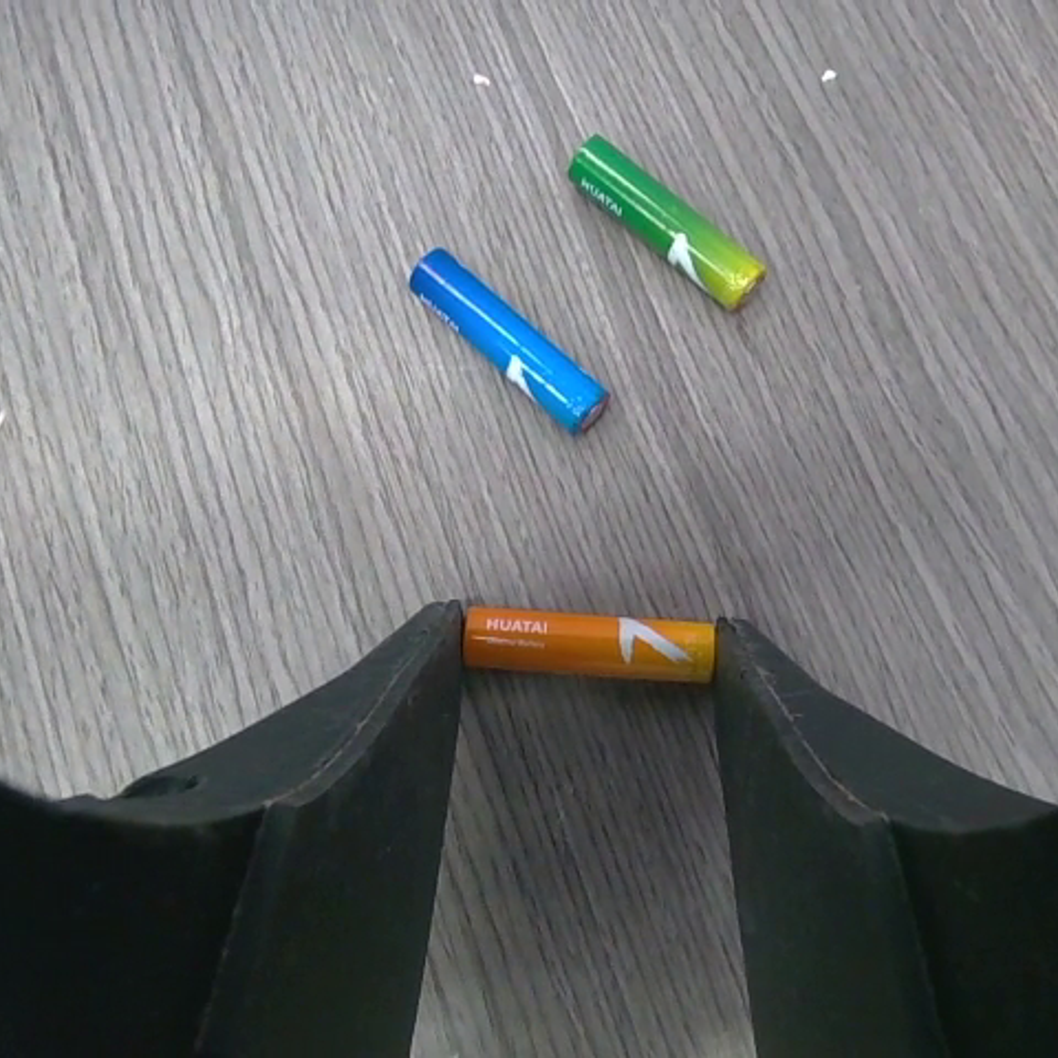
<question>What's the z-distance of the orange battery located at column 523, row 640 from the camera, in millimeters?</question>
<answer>Around 142 mm.</answer>
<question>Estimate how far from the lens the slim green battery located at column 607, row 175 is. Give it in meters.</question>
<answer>The slim green battery located at column 607, row 175 sits about 0.163 m away.</answer>
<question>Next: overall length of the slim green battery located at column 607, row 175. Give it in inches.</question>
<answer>1.7 in or so.</answer>
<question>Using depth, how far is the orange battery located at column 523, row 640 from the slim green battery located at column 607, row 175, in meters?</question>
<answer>Roughly 0.089 m.</answer>
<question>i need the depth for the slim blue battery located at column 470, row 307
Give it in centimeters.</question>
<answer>The depth is 15.5 cm.</answer>
